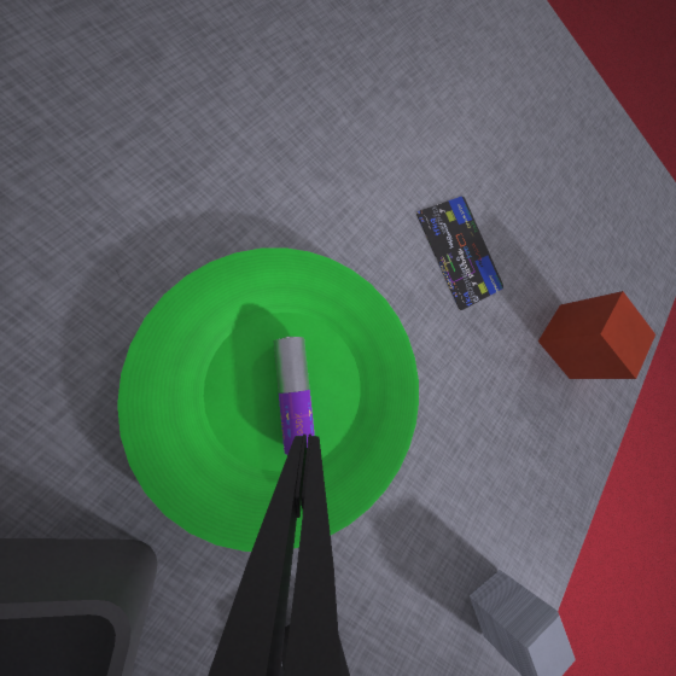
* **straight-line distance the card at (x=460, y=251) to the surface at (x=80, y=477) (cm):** 28.5
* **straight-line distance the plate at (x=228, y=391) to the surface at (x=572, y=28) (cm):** 290.0
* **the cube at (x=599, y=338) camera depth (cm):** 22.4
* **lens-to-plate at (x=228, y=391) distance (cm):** 17.4
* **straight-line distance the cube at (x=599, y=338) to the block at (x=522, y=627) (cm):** 19.7
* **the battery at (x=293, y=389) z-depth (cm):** 16.9
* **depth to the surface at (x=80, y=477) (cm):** 15.0
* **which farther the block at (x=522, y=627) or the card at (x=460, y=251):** card
